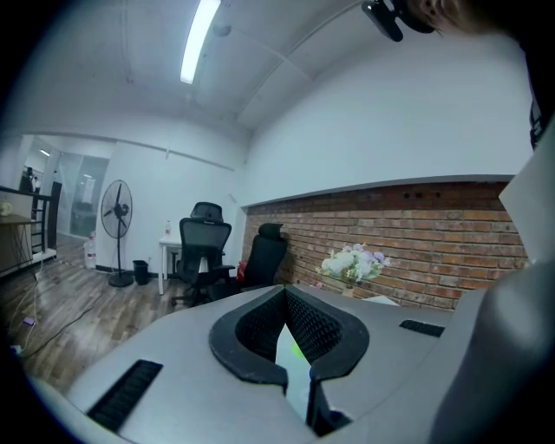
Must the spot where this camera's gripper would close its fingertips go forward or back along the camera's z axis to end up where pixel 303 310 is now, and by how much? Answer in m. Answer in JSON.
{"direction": "back", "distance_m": 0.027}

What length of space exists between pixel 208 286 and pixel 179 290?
0.969 metres

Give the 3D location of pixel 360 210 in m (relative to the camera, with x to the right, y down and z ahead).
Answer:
(0.552, -0.075, 0.853)

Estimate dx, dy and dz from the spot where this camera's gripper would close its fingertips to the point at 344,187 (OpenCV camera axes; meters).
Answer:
(0.425, -0.284, 0.741)

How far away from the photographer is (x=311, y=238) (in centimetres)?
116.5

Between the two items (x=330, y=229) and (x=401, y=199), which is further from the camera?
(x=330, y=229)

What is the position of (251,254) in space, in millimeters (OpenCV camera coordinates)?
(-357, 386, 1451)

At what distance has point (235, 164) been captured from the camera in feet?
7.951

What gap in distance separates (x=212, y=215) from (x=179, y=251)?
59.7cm

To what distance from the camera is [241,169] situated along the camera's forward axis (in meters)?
2.502

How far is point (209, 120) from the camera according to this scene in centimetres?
202.8

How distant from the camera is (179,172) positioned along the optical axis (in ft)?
5.971

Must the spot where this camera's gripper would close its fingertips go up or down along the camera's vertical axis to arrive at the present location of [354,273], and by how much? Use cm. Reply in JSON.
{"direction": "down", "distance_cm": 12.5}

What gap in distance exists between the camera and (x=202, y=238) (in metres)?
1.185

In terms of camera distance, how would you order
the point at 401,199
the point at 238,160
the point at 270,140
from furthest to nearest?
1. the point at 238,160
2. the point at 270,140
3. the point at 401,199

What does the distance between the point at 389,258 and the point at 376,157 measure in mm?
627

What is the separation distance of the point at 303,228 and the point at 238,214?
154.0 centimetres

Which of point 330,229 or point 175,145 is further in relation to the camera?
point 175,145

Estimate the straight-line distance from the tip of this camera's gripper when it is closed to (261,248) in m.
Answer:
1.323

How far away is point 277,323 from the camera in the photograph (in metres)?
0.091

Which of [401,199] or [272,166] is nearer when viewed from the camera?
[401,199]

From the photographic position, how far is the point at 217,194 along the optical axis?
223.7 cm

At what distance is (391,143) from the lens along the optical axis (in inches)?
22.96

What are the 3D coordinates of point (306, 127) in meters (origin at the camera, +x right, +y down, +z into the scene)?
(0.256, -0.988, 1.215)

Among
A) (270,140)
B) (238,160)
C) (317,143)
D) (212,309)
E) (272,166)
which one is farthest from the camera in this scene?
(238,160)

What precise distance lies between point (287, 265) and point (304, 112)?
1.768 metres

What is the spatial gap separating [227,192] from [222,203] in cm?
24.0
